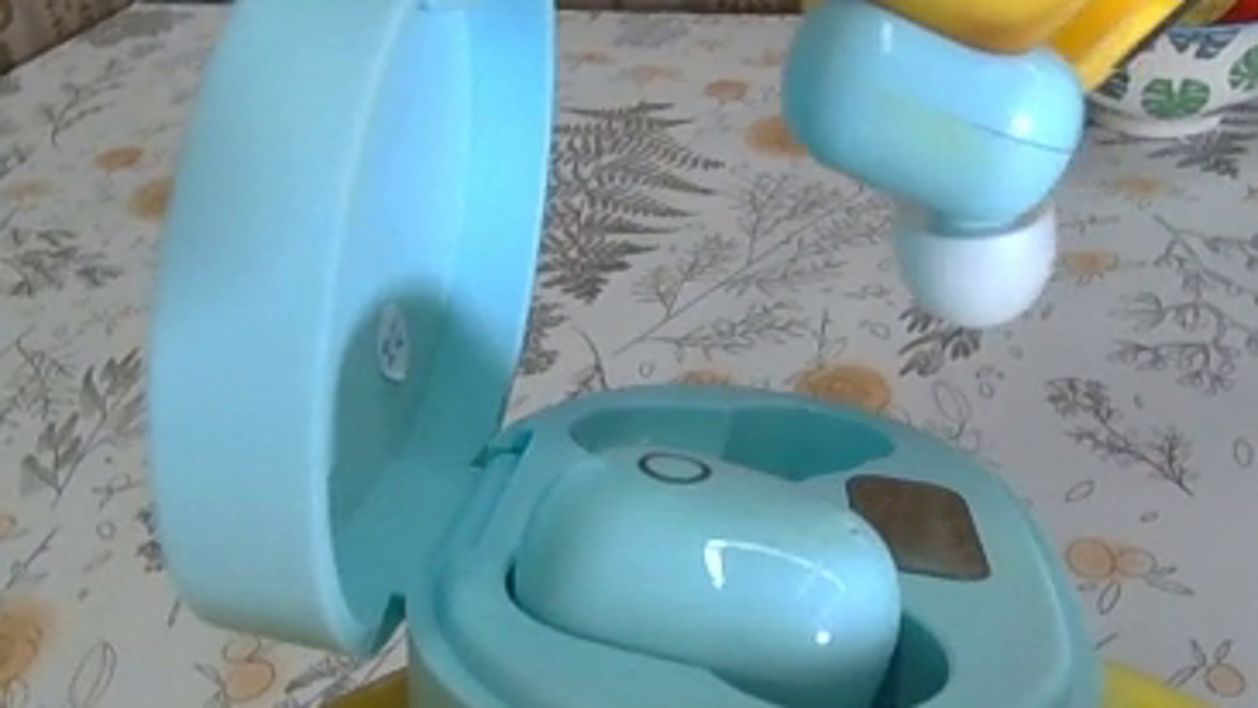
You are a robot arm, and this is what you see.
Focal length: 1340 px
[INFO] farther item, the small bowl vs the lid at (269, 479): the small bowl
